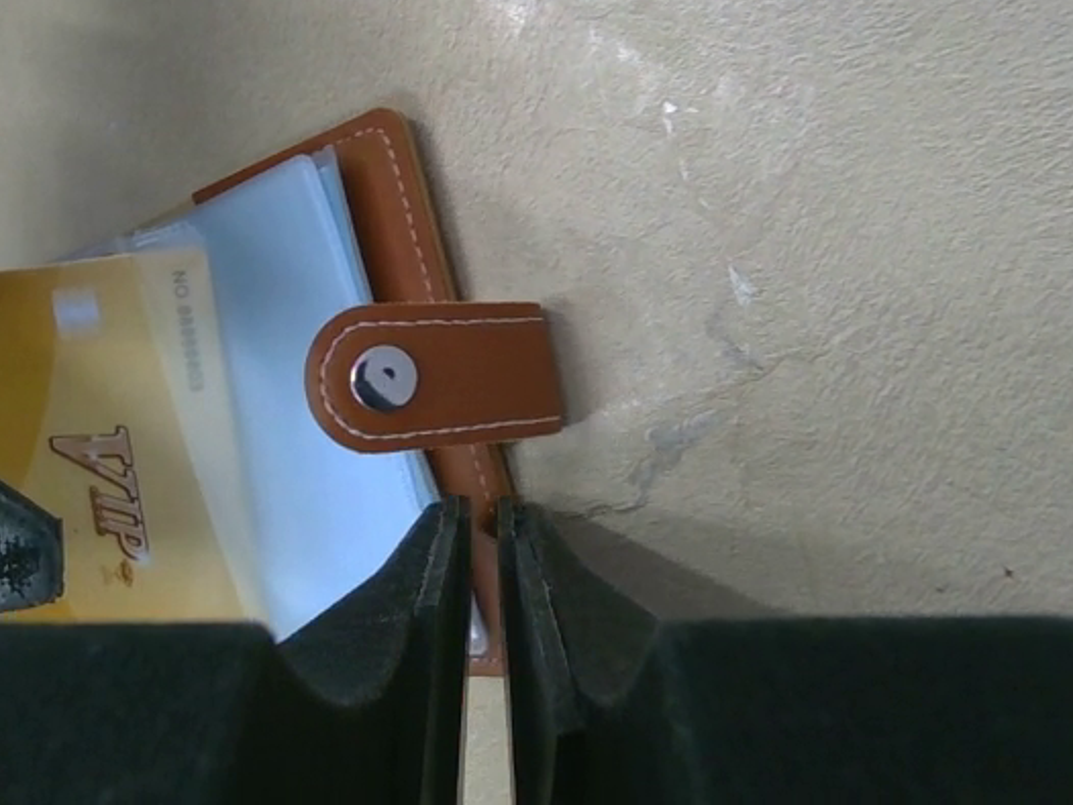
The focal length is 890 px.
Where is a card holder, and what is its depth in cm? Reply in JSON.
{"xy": [478, 402], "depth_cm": 13.5}
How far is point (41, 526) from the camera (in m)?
0.13
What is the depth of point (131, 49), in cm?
19.7
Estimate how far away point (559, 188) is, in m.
0.14
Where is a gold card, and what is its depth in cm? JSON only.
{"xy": [82, 347], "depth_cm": 17.3}
